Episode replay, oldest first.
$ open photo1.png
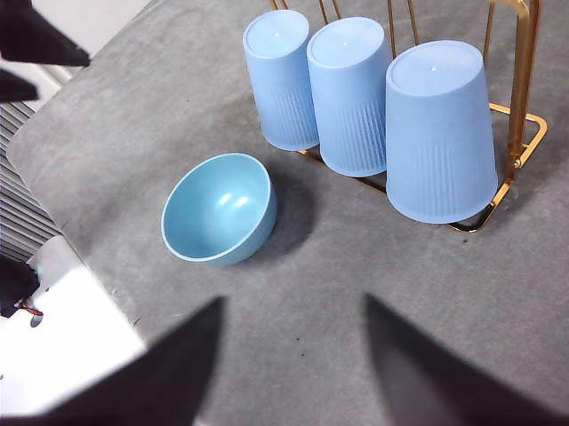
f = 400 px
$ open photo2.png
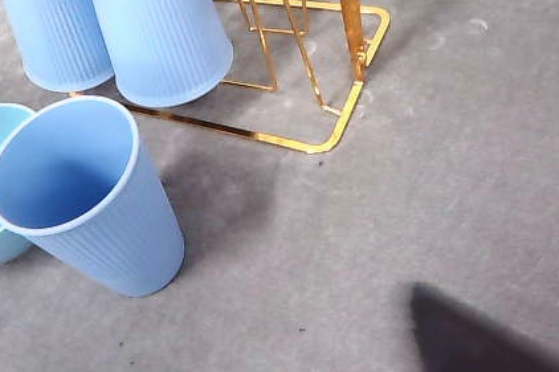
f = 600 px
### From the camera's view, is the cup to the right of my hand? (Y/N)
N

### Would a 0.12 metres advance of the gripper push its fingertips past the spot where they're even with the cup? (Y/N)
N

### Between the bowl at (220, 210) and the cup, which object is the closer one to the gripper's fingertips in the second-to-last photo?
the cup

